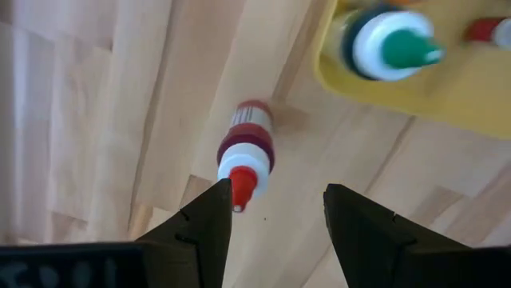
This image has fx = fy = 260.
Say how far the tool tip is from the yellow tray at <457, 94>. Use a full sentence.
The straight-line distance between the gripper tips and the yellow tray at <457, 94> is 19.2 cm.
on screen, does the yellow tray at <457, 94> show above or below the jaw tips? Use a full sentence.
In the picture, the yellow tray at <457, 94> is above the jaw tips.
